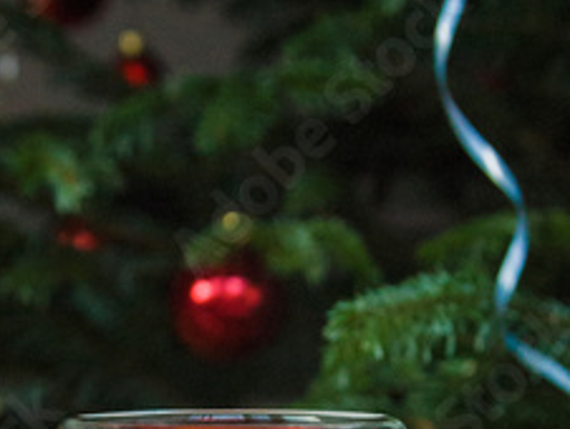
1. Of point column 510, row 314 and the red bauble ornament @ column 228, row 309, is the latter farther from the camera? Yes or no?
yes
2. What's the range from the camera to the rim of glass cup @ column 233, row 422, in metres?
Close to 0.525 metres.
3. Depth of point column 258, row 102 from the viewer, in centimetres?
100.5 centimetres from the camera.
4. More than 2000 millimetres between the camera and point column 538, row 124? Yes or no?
no
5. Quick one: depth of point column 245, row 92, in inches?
It's roughly 40.0 inches from the lens.
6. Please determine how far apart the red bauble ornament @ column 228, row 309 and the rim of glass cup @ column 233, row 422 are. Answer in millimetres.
About 561 millimetres, straight-line.
